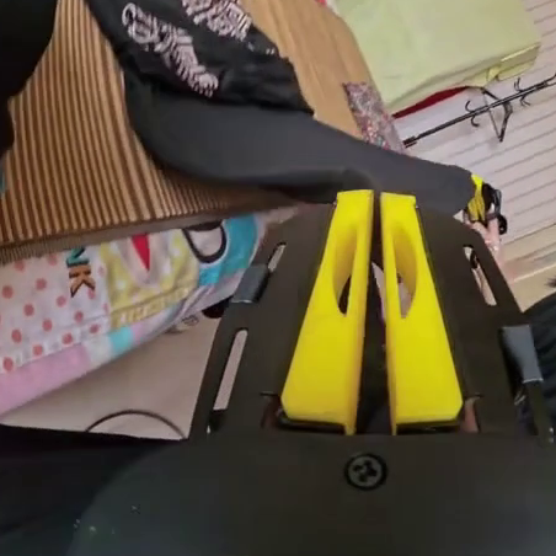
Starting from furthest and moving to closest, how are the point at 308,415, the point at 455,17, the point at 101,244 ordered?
the point at 455,17 > the point at 101,244 > the point at 308,415

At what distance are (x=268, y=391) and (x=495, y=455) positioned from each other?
45 millimetres

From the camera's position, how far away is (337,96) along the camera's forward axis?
1.00m

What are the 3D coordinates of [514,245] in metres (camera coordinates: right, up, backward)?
(1.924, 0.200, -2.403)

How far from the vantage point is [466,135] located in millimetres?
2298

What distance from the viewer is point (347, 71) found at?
1.14 metres

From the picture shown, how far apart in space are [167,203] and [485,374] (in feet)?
1.22

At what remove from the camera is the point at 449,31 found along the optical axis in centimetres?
178.4

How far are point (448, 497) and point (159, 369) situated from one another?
1.15 m

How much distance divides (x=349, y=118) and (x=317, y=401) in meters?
1.10

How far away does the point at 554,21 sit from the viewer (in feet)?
5.31

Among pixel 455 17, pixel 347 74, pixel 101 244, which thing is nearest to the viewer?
pixel 101 244

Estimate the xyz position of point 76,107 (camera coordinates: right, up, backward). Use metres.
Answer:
(-0.212, 0.151, -0.300)

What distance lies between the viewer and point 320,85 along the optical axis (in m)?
0.90

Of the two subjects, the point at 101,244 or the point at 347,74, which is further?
the point at 347,74

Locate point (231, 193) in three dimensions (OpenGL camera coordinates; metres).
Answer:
(-0.065, 0.111, -0.470)

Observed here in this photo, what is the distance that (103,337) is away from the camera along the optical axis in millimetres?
325

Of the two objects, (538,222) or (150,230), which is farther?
(538,222)

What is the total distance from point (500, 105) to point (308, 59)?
2.05 m

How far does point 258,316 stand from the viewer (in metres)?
0.09

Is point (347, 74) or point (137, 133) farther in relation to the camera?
point (347, 74)

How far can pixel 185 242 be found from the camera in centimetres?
39.6

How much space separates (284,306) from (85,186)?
29.4cm
